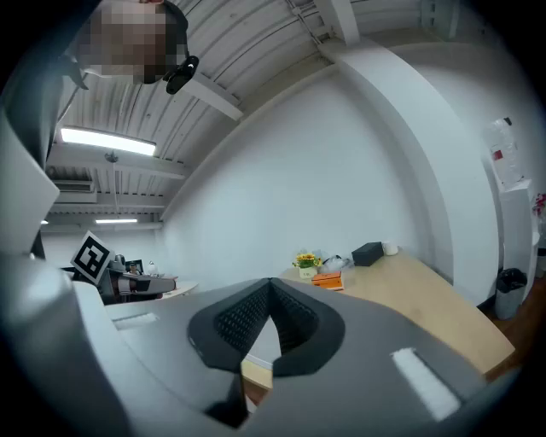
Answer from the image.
What is the distance between the camera and pixel <196, 166>? No need to be exact.
=> around 202 cm
Of the two, pixel <310, 136> and pixel <245, 103>, which one is farther back?
=> pixel <245, 103>
what is distance of pixel <329, 202> to the camera
No need to be exact.
=> around 106 cm
